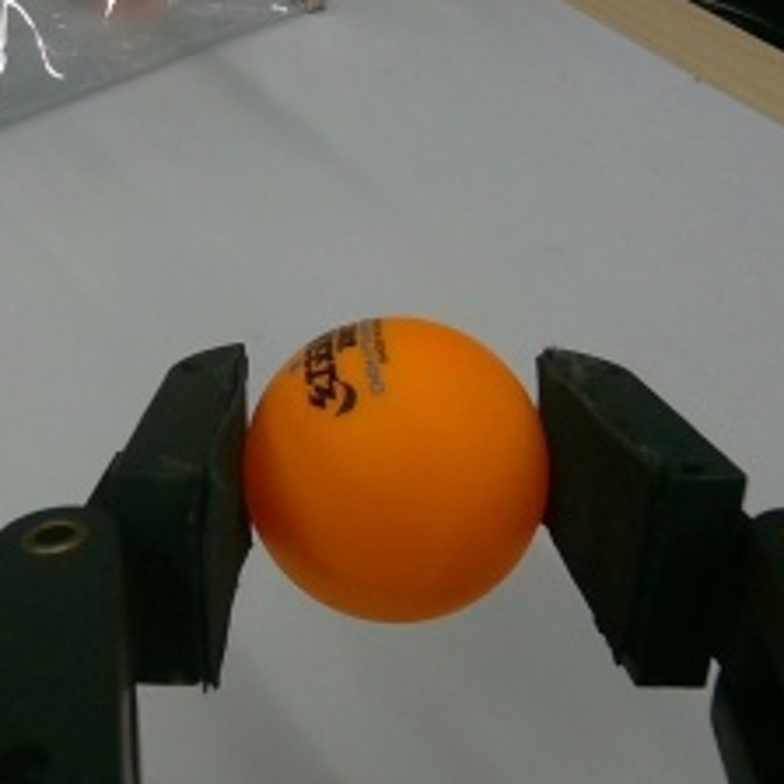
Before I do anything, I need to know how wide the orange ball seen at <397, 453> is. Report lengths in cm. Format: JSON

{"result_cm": 3.5}

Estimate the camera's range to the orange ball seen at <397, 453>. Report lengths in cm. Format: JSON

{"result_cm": 8.1}

